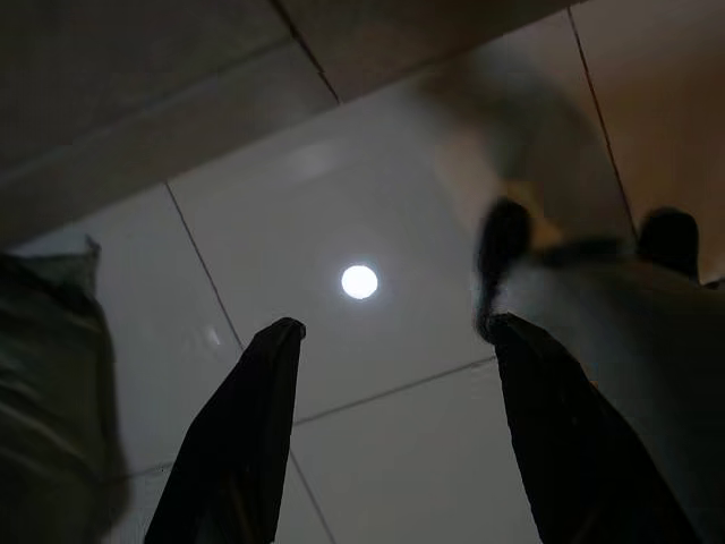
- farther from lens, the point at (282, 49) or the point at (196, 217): the point at (196, 217)
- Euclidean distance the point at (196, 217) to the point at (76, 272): 21 cm
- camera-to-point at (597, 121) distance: 62 cm
